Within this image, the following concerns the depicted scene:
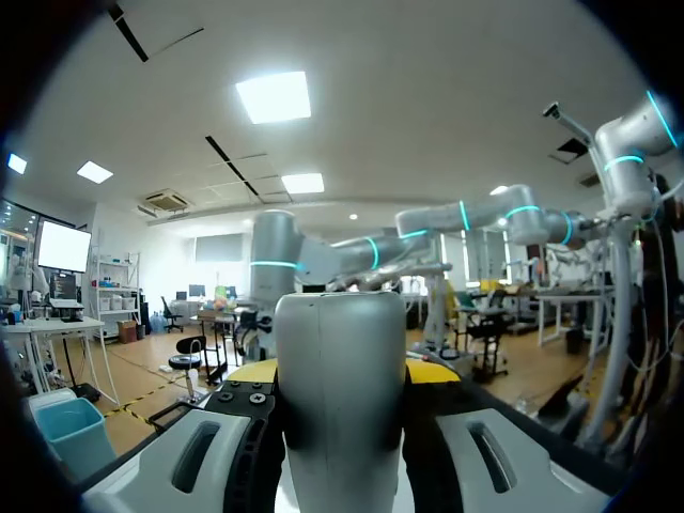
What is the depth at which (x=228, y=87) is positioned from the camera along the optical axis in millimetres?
1250

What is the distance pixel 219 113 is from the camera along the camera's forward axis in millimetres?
1547

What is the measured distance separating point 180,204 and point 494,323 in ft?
17.31

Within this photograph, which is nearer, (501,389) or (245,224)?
(501,389)

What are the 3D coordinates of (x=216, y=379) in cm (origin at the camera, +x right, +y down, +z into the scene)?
(-140.8, 124.5, 191.1)

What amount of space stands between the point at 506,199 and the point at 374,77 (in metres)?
1.59

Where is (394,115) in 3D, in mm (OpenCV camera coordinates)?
(478, -1491, 1888)

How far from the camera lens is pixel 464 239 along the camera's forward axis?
4774 mm

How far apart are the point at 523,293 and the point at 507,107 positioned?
3.10 meters

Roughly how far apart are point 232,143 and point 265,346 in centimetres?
254.5

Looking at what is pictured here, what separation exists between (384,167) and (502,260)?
355.4 cm

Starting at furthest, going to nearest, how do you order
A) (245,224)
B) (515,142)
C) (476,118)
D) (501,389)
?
(245,224) > (515,142) > (476,118) > (501,389)

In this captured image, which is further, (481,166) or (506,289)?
(506,289)

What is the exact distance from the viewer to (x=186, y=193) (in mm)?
3004

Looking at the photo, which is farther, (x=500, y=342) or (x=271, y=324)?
(x=500, y=342)

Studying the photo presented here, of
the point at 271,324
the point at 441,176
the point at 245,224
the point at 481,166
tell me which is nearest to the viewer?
the point at 271,324

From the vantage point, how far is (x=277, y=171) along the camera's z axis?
289.8 cm

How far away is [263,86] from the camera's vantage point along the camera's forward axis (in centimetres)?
129.7

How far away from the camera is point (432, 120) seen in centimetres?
189.5

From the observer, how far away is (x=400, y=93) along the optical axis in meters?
1.56

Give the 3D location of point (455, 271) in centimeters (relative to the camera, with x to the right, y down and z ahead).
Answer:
(249.2, 17.6, 479.0)

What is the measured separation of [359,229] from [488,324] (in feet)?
12.15

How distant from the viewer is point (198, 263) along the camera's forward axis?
15.432ft
